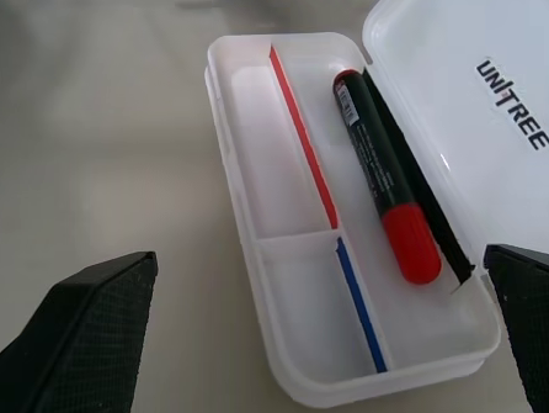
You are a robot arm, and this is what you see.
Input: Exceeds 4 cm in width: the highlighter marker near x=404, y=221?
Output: no
